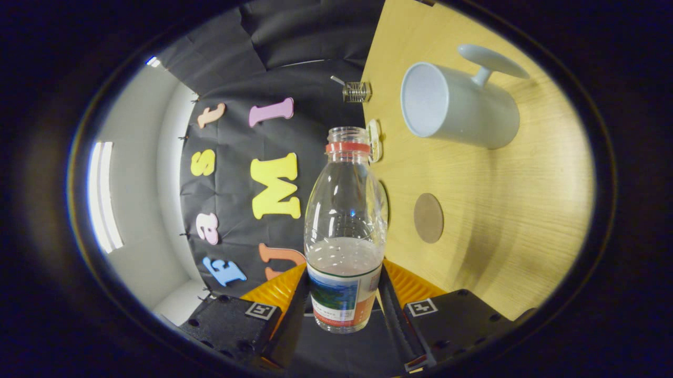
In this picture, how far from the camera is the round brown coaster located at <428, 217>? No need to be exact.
32 cm

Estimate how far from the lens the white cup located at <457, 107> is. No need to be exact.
8 cm

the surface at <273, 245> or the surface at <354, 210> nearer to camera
the surface at <354, 210>

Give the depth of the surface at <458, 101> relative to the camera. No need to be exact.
7 cm

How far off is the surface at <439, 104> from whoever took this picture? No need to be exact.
8 cm

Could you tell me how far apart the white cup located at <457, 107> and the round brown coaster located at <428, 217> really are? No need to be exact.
29 cm

